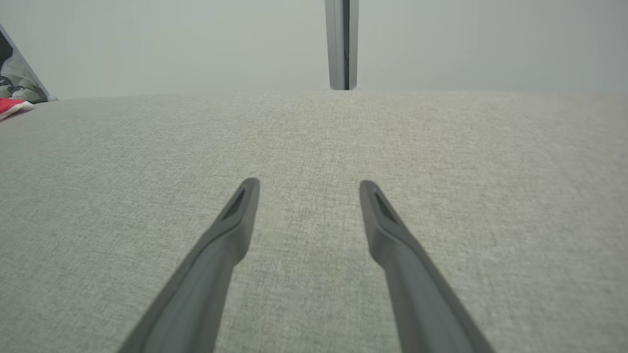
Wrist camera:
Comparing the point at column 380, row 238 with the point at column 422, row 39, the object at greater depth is the point at column 422, row 39.
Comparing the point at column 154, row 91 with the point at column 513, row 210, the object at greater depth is the point at column 154, row 91.
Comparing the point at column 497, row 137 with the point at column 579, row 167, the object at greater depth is the point at column 497, row 137.
